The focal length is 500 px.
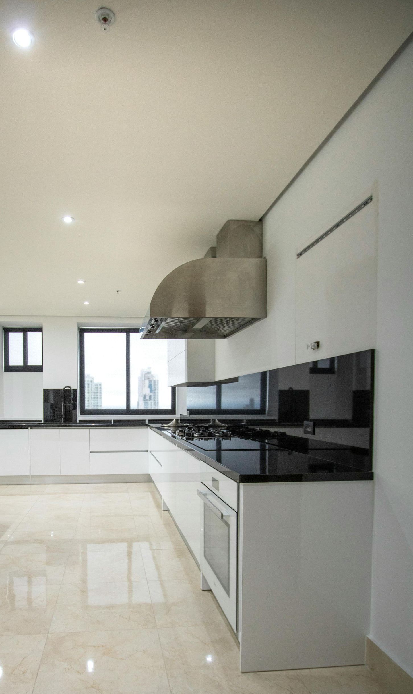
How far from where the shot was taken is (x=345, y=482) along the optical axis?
2.04 m

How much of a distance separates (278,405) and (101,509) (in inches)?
104

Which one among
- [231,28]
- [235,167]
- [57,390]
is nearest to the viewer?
[231,28]

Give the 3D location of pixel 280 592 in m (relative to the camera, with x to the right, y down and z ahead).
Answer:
(0.29, 0.96, 1.99)

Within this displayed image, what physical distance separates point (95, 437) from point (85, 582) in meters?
3.63

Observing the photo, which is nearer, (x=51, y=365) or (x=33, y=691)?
(x=33, y=691)

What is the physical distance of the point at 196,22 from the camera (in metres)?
1.74

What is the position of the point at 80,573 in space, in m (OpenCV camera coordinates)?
(-0.79, 1.43, 3.18)

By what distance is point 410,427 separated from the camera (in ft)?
5.85

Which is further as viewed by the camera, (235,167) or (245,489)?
(235,167)

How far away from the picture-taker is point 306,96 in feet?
7.09

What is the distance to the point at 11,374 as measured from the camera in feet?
25.1

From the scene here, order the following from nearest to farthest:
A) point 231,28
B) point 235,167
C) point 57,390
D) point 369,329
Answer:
point 231,28
point 369,329
point 235,167
point 57,390

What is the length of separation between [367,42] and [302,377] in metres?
1.62

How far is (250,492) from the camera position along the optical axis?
6.50ft

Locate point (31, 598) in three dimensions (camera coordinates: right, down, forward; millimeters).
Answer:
(-972, 1397, 2807)

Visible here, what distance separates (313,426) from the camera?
105 inches

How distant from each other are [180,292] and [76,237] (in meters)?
1.14

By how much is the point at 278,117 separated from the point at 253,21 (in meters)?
0.63

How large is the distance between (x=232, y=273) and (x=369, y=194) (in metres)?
1.48

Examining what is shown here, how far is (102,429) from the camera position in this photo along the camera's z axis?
6.59 m

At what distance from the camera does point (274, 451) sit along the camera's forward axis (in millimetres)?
2846

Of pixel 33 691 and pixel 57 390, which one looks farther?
pixel 57 390
